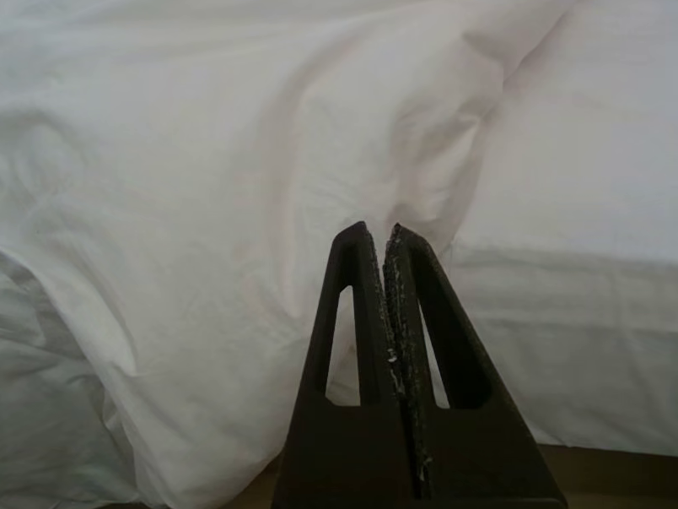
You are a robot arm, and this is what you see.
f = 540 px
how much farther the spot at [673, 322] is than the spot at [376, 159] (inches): 2.4
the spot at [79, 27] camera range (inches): 15.7
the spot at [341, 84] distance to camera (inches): 14.2
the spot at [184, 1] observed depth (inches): 15.9
